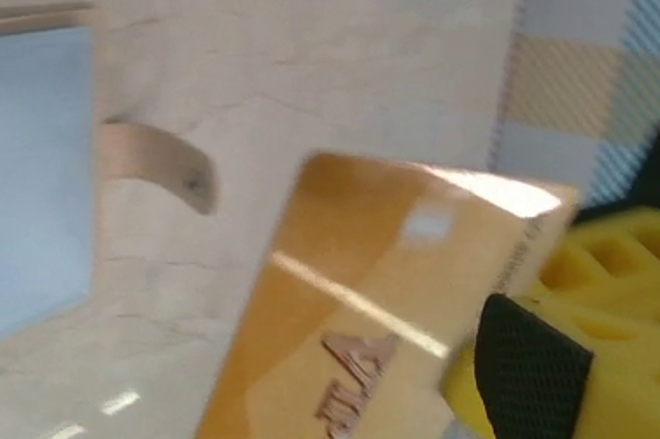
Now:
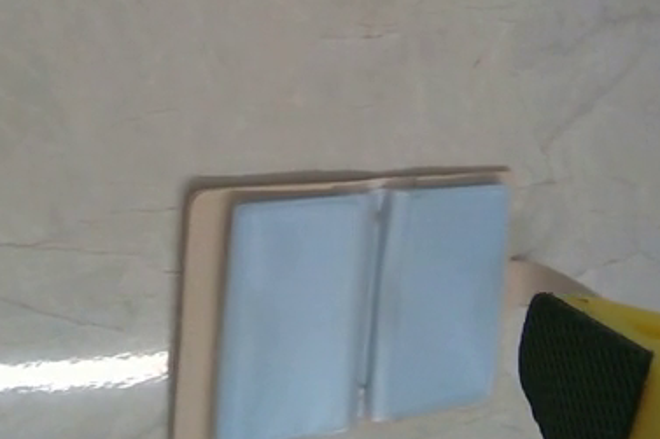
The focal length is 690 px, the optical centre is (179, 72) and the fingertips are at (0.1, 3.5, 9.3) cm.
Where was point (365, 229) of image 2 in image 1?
out of view
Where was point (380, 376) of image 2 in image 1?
out of view
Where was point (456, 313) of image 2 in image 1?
[30, 205]
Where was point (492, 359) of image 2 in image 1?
[89, 247]
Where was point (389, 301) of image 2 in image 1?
out of view
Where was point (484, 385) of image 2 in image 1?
[82, 281]
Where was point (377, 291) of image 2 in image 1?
out of view
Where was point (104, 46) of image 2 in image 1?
out of view
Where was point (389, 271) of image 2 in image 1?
out of view
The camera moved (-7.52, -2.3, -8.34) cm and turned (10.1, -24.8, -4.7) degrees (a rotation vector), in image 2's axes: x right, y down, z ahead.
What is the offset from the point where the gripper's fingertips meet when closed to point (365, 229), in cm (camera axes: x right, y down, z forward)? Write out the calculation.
Match in image 1: out of view, so can't triangulate
Depth by eye ≈ 26.6 cm
Right of the camera = (x - centre x) * depth / focal length = (365 - 179) * 26.6 / 690 = 7.2 cm
Down from the camera = (y - centre y) * depth / focal length = (229 - 72) * 26.6 / 690 = 6.1 cm
Offset = (right, down, depth) - fingertips = (7.2, 6.1, 26.6) - (0.1, 3.5, 9.3) = (7.1, 2.6, 17.3) cm
Would closing now pinch that exact spot? no
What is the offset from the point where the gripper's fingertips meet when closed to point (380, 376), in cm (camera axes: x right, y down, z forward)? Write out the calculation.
Match in image 1: out of view, so can't triangulate
Depth by eye ≈ 27.5 cm
Right of the camera ≈ 8.1 cm
Down from the camera ≈ 12.3 cm
Offset = (right, down, depth) - fingertips = (8.1, 12.3, 27.5) - (0.1, 3.5, 9.3) = (8.0, 8.8, 18.2) cm
Would closing now pinch that exact spot? no
